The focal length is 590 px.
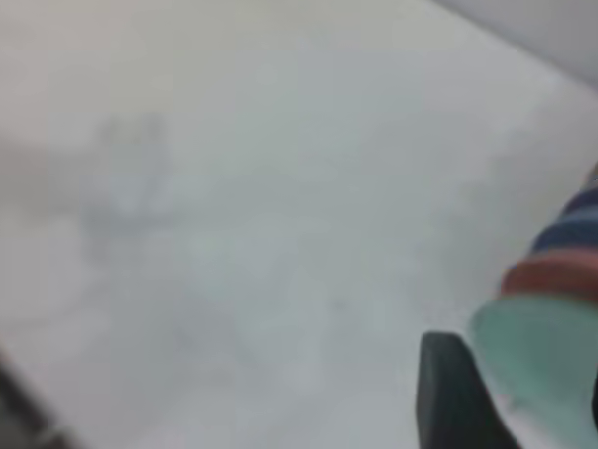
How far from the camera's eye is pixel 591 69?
0.58m

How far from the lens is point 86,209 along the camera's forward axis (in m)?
0.59

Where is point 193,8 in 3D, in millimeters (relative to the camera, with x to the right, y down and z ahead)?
(-121, -248, 688)

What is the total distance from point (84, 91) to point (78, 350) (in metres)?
0.29

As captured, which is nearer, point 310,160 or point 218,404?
point 218,404

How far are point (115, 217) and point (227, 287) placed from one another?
13.8 centimetres

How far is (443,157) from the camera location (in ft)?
1.85

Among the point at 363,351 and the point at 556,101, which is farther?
the point at 556,101

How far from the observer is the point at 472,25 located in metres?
0.63

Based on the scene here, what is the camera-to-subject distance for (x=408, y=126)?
58.4 cm

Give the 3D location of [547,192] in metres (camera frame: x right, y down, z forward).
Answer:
(0.221, -0.029, 0.536)

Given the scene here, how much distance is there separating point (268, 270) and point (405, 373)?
0.15 meters

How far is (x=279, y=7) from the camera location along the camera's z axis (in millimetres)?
672

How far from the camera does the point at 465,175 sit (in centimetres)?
55.3

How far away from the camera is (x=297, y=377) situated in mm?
496

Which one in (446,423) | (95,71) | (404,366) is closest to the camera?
(446,423)

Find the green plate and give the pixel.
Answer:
[542, 358]

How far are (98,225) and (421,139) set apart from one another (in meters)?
0.33
